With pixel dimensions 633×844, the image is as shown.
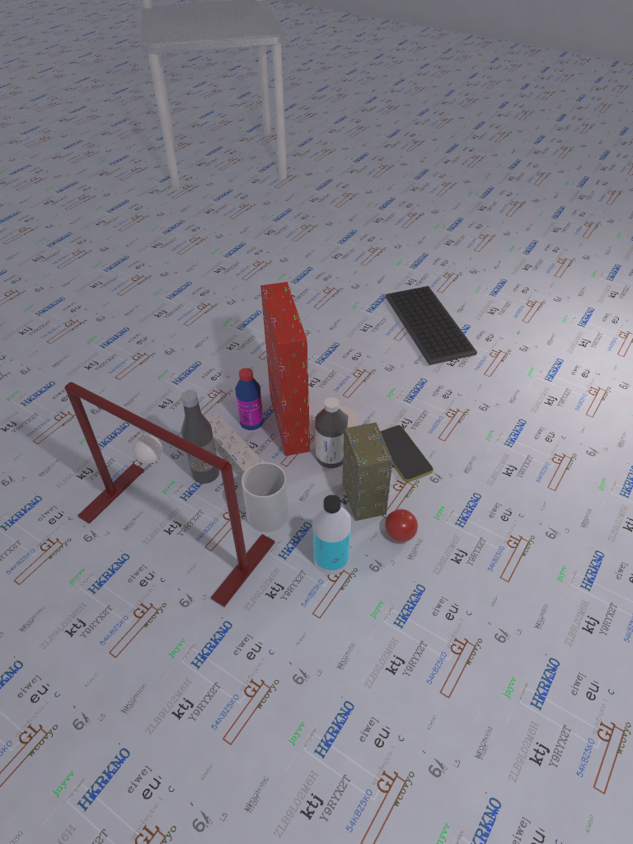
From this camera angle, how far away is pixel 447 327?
66.30 inches

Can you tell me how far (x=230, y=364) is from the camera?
1.618m

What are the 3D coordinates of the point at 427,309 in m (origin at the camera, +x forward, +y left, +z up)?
(1.738, -0.300, 0.304)

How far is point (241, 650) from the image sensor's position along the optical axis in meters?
1.108

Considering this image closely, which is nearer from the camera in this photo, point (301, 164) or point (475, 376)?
point (475, 376)

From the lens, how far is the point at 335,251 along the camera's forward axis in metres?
1.970

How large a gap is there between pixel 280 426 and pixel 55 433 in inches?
20.48

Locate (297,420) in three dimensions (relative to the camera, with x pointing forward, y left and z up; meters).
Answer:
(1.336, 0.039, 0.003)

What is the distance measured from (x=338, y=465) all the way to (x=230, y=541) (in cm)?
28.6

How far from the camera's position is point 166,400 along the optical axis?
1.531 metres

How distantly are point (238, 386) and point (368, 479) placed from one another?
373 millimetres

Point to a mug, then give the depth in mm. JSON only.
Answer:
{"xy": [269, 507], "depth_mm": 1215}

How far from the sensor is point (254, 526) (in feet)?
4.176

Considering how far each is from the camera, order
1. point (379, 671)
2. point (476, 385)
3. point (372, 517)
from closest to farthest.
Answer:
point (379, 671), point (372, 517), point (476, 385)

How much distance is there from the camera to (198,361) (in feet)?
5.340

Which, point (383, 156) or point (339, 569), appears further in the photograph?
point (383, 156)

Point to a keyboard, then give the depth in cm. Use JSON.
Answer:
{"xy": [430, 325], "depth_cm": 168.9}

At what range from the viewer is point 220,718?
103.2cm

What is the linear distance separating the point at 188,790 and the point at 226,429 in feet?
2.288
